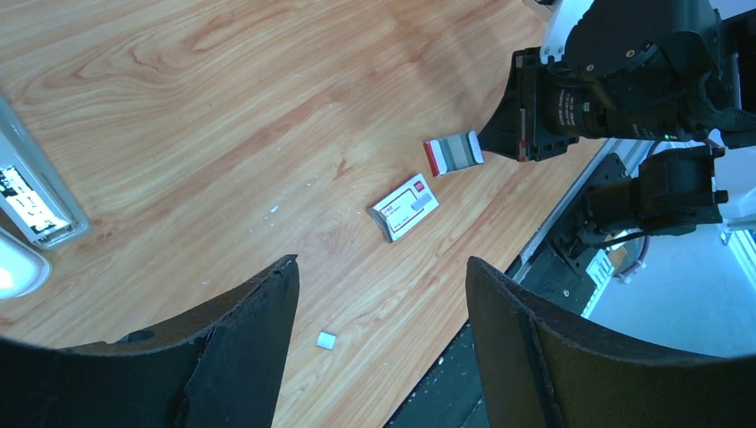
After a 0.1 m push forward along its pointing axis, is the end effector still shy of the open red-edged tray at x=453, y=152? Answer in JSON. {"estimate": true}
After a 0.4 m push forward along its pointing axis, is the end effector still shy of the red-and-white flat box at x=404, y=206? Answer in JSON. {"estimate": false}
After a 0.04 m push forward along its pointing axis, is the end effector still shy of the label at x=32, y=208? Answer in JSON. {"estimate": true}
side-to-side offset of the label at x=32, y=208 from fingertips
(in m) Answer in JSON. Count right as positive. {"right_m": -0.210}
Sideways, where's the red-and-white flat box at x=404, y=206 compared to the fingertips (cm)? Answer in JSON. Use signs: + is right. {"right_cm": 2.0}
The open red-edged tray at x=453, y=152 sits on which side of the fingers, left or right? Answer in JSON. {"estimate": "right"}
